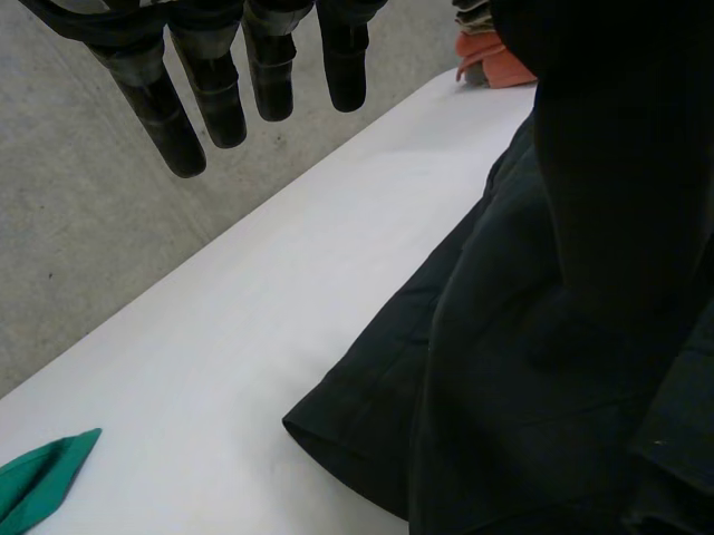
I want to know how far pixel <244, 341> is from the camera. Roughly is fine.
Answer:
~42cm
What's the distance to pixel <282, 213> from the camera position? Roughly is fine.
Answer:
~66cm
For this image, is the camera closer to pixel <408, 31> or not, when compared with pixel <333, 280>? Return a boolean.
Answer:
false
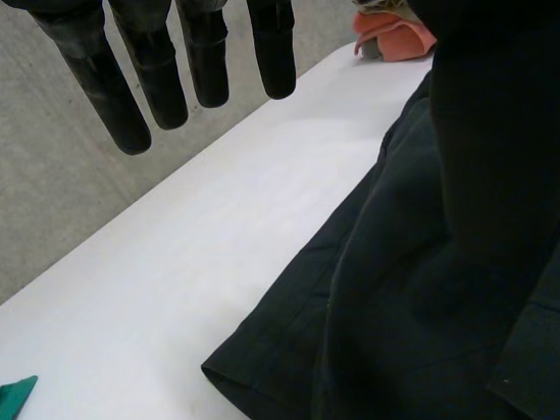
I want to know how far pixel <40, 305> is from the camera. Roughly is fine.
Answer:
~55cm
What's the distance to pixel <38, 97> from the camera position? Roughly is fine.
Answer:
~64cm
For this image, is the camera closer to pixel <249, 205> or not, when compared with pixel <350, 6>? Return a boolean.
Answer:
true
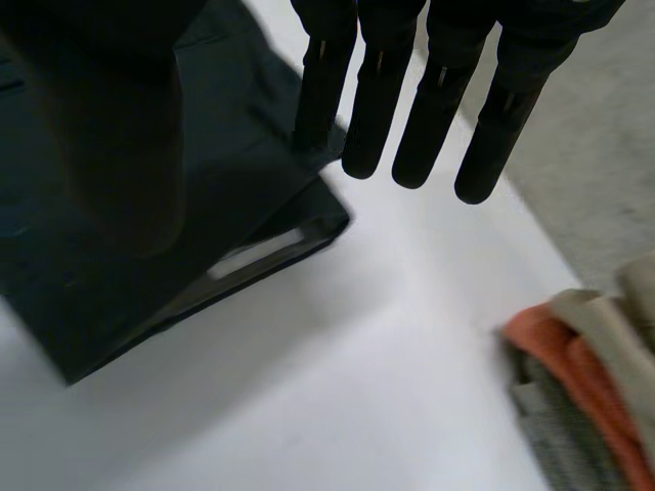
I want to know how far pixel <626, 230> is from the camera. Roughly is fine.
Answer:
~52cm
What's the distance to pixel <546, 179> from the camera position? Roughly is fine.
Answer:
~57cm
